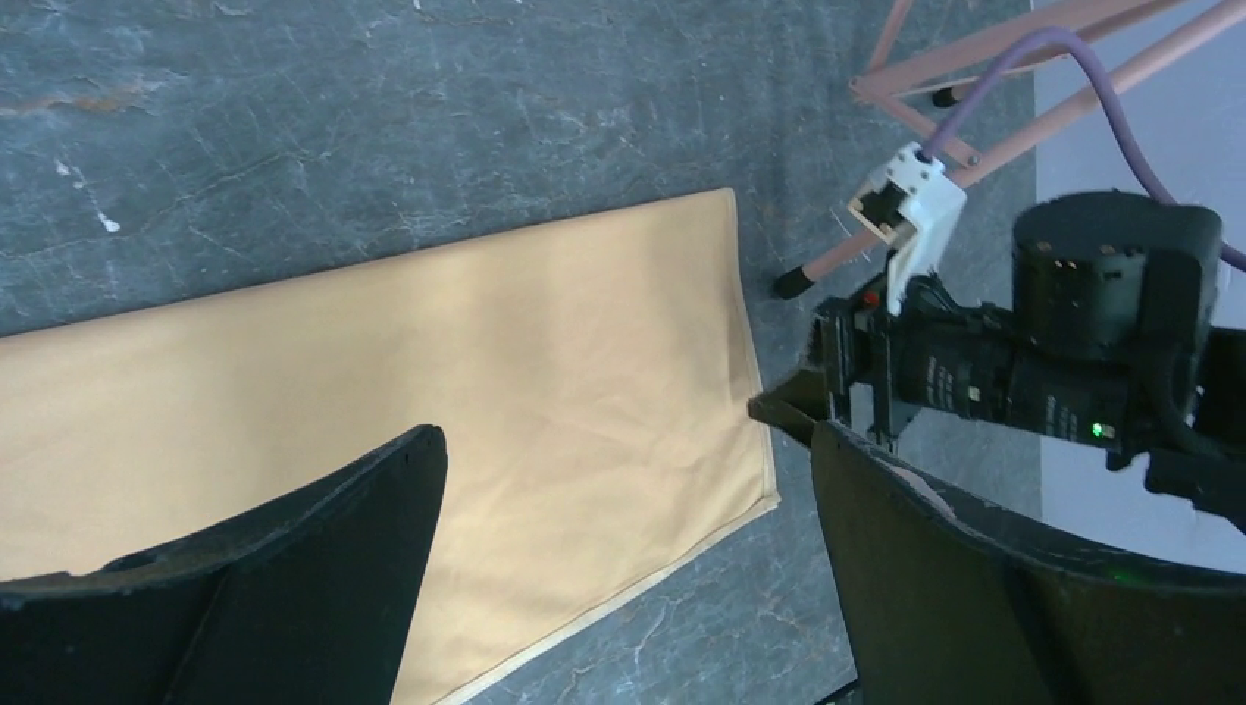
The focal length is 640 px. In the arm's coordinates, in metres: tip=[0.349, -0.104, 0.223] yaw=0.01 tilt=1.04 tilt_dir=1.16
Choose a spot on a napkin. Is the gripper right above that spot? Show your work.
Napkin: at (441, 382)
Where the gripper would land: (391, 401)
Offset right in the image: about 0.026 m
Offset up in the image: about 0.010 m
Image right, in the arm's axes = (cos(yaw), sin(yaw)) = (cos(0.01), sin(0.01)) = (1.000, 0.010)
Image up, in the arm's axes = (-sin(yaw), cos(yaw)) = (-0.010, 1.000)
Move = offset right * image right + offset up * image up = 0.026 * (1.000, 0.010) + 0.010 * (-0.010, 1.000) = (0.026, 0.010) m
New position = tip + move = (0.349, -0.104) + (0.026, 0.010) = (0.375, -0.094) m
Distance to move = sqrt(0.026^2 + 0.010^2) = 0.028 m
Lined up (within 0.02 m)? 0.028 >= 0.02, so no
